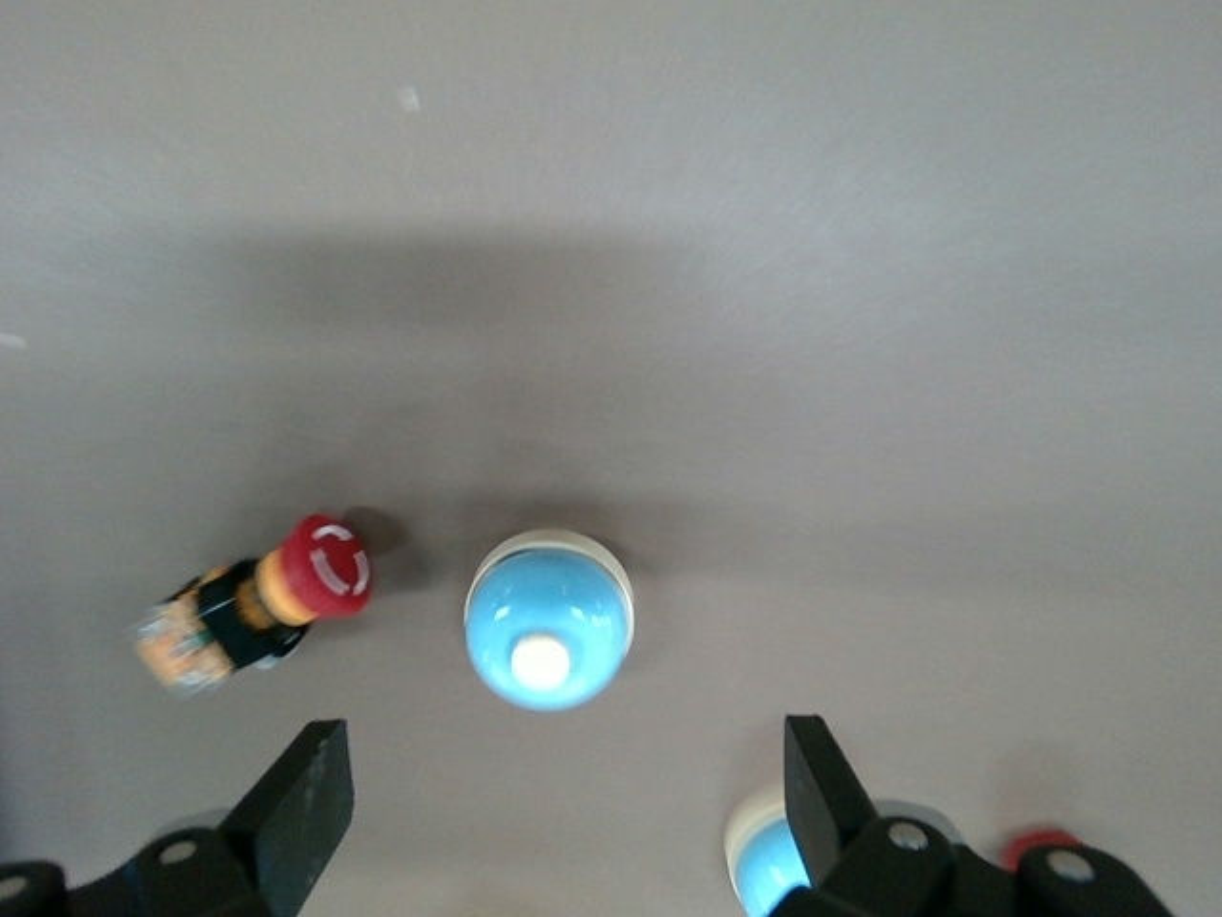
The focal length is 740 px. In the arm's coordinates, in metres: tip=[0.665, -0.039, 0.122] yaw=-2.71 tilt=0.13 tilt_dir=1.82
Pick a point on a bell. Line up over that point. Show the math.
Bell: at (545, 621)
Where the gripper would land: (590, 547)
Error right in the picture: about -0.015 m
Error up in the picture: about -0.017 m
Picture right, in the arm's axes = (cos(yaw), sin(yaw)) = (cos(-2.71), sin(-2.71)) = (-0.908, -0.418)
Picture up, in the arm's axes = (-sin(yaw), cos(yaw)) = (0.418, -0.908)
Move = error right * picture right + error up * picture up = -0.015 * (-0.908, -0.418) + (-0.017) * (0.418, -0.908) = (0.007, 0.022) m
Target = tip + move = (0.665, -0.039) + (0.007, 0.022) = (0.672, -0.017) m
Length of the move = sqrt(0.007^2 + 0.022^2) = 0.023 m
Already lined up (within 0.02 m)? 0.023 >= 0.02, so no
